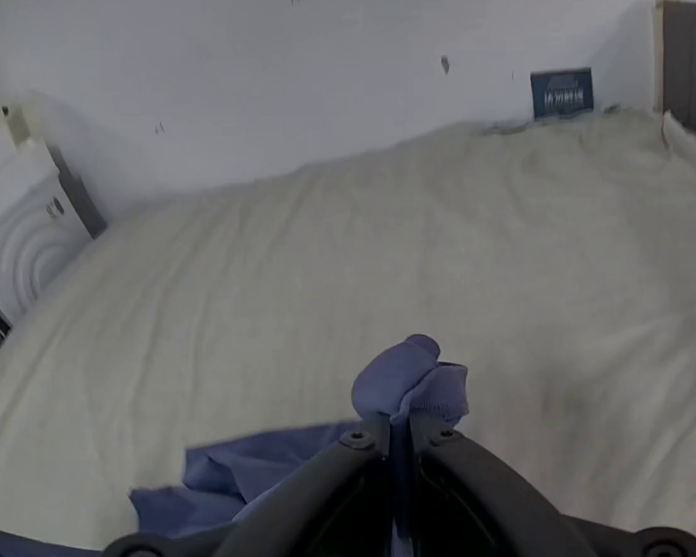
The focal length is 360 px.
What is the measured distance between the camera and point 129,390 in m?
0.492

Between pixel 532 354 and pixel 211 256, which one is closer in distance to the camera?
pixel 532 354

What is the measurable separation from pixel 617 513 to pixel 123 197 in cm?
175.3

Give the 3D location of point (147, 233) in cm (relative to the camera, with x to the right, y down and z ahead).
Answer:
(-63.5, -12.9, 102.3)

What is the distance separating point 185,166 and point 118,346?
2.661ft

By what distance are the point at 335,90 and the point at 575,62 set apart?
667mm

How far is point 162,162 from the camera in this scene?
1204 millimetres

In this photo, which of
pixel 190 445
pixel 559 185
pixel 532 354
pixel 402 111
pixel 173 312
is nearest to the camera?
pixel 532 354

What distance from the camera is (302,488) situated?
0.228 ft

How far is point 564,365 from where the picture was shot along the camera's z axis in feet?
0.973

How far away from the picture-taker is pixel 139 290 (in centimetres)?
73.1

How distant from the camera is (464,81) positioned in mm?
817

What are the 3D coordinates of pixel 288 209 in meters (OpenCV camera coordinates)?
(-0.134, -0.151, 0.780)

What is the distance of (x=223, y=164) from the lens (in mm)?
1155

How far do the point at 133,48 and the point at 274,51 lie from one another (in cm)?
55.0

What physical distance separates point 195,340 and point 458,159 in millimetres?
604

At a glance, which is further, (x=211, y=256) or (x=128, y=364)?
(x=211, y=256)

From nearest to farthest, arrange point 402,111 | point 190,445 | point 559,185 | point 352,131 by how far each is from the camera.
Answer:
point 190,445 < point 559,185 < point 402,111 < point 352,131

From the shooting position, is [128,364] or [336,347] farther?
[128,364]

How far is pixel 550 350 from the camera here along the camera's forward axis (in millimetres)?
315

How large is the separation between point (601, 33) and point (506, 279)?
0.801m

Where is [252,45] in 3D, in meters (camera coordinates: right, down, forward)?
(-0.296, -0.652, 0.869)

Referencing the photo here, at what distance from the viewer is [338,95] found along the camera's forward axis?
923mm
